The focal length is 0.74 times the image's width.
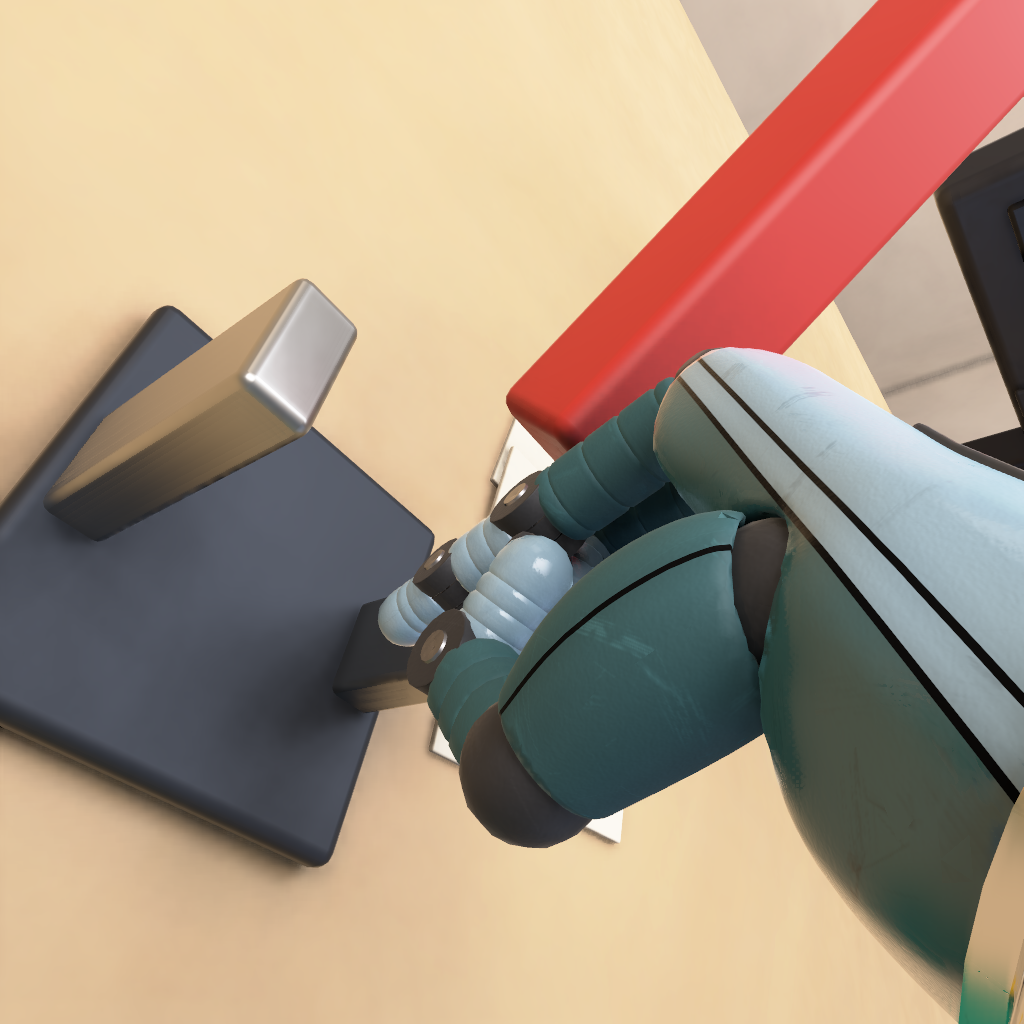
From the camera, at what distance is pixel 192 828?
8.44 inches

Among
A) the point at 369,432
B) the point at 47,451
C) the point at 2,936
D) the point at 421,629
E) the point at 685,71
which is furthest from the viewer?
the point at 685,71

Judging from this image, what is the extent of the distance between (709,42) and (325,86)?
7.819 feet

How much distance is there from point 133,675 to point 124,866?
4.9cm

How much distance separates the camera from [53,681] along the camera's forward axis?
0.185 m

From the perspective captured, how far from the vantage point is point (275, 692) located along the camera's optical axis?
0.232 meters

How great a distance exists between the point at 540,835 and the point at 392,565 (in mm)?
198

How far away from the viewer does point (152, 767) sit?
19.8 centimetres

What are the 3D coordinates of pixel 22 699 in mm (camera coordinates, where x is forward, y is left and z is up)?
(179, 113, -43)

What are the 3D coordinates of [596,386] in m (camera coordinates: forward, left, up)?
(0.150, -0.016, 0.024)

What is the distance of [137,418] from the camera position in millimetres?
181

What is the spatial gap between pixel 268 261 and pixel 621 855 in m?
0.306

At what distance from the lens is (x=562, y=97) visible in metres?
0.567

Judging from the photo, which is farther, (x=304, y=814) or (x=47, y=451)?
(x=304, y=814)

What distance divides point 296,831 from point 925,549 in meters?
0.207

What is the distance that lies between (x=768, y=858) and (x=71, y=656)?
0.447 meters

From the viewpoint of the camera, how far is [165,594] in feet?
0.699

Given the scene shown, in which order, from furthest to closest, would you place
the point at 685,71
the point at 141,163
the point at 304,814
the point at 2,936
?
the point at 685,71 → the point at 141,163 → the point at 304,814 → the point at 2,936

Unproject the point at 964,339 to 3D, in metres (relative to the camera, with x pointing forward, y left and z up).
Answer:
(2.879, -1.685, 0.643)

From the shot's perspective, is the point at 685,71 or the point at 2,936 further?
the point at 685,71

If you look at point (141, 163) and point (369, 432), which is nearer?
point (141, 163)

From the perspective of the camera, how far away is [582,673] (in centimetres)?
8.4

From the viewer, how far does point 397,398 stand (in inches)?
13.05
